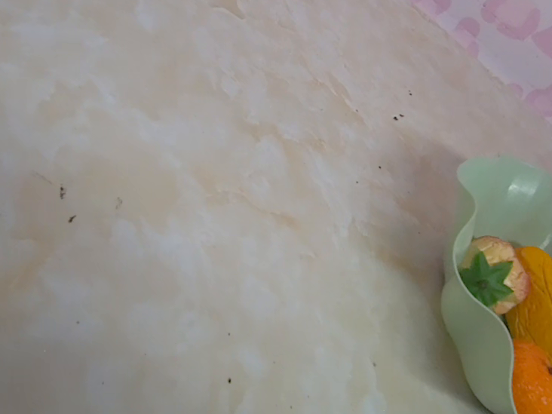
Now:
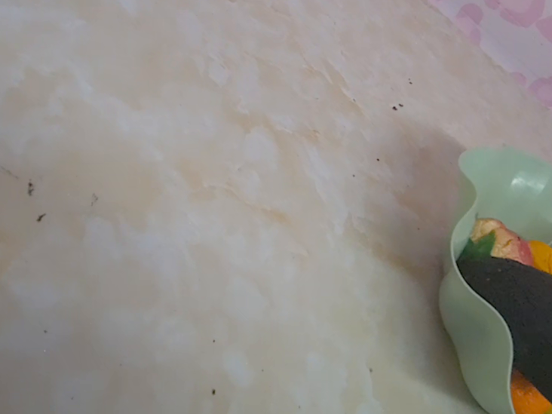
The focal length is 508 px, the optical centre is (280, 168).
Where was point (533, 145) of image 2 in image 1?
[530, 153]
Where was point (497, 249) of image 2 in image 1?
[496, 257]
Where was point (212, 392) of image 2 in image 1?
[228, 381]
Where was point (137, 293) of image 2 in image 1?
[159, 289]
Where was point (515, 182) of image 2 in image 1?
[511, 189]
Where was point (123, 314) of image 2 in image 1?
[147, 307]
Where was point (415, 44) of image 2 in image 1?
[414, 57]
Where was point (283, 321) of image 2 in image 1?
[292, 317]
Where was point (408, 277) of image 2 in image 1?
[409, 278]
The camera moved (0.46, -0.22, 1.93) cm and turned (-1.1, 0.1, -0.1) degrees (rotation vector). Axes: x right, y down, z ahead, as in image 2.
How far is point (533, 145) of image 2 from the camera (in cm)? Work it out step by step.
Match in image 1: (530, 153)
Lens distortion: small
Without the rotation = (530, 153) rotated by (1.1, -0.1, 0.1) degrees = (529, 144)
Shift in x = 529 - 533 = -4 px, too small to triangulate
Depth by eye ~ 56.4 cm
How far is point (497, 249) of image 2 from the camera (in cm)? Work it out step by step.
Match in image 1: (496, 257)
Lens distortion: small, but non-square pixels can throw off triangulation
Depth by eye ~ 32.0 cm
